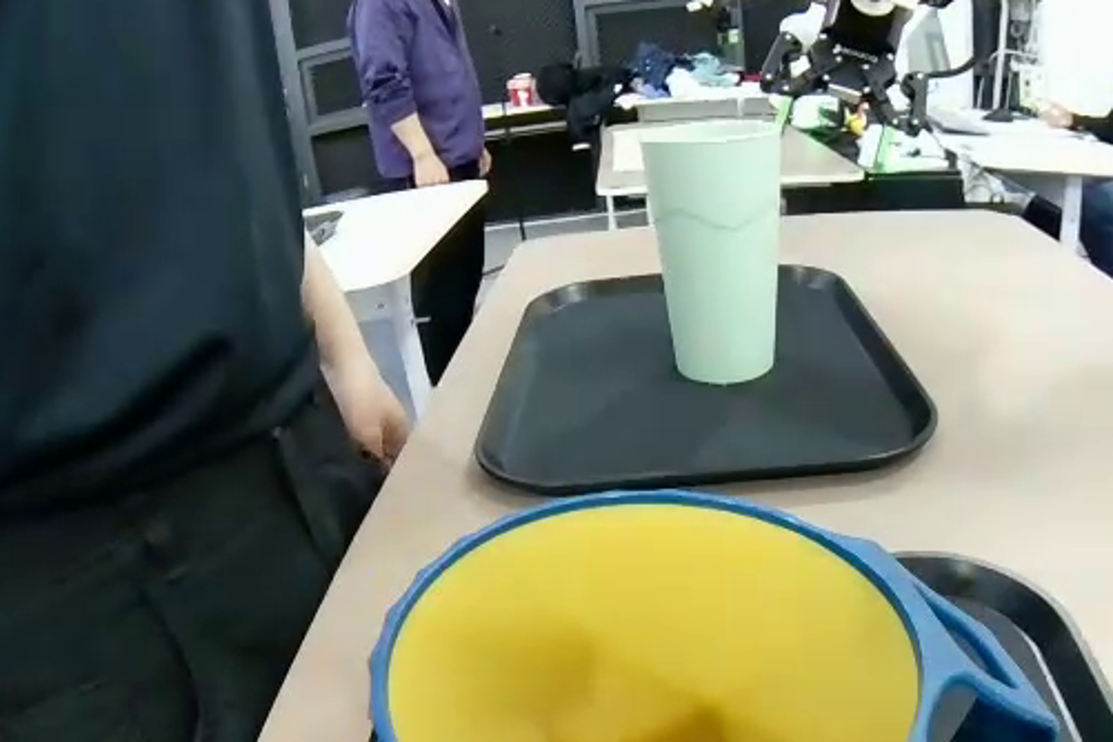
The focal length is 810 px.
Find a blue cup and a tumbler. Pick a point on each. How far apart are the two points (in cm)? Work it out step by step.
Blue cup: at (656, 707), depth ~ 14.8 cm
Tumbler: at (718, 252), depth ~ 47.1 cm
Offset across the image ~ 18.2 cm
Depth offset = 47.1 - 14.8 = 32.3 cm
Total distance = sqrt(offset across the image**2 + depth offset**2) = sqrt(18.2**2 + 32.3**2) = 37.1 cm
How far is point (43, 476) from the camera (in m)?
0.250
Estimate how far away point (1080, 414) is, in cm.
45.0
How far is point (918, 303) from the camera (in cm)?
62.9
